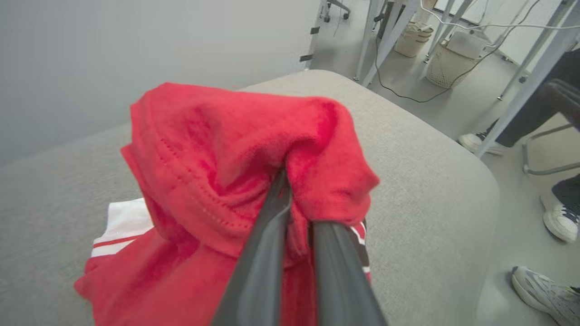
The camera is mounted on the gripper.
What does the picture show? A gripper holds a bunched red cloth item over a grey table, with people's shoes and bins visible on the floor beyond.
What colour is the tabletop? The tabletop is grey.
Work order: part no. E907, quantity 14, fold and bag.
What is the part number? The part number is E907.
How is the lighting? Bright and even.
How far is it from the point @ <124, 217> over to the surface at <82, 97>? Reply in plain English. Around 39.3 cm.
The surface at <427, 229> and the point @ <124, 217>: which one is nearer to the camera? Reply in plain English. The point @ <124, 217>.
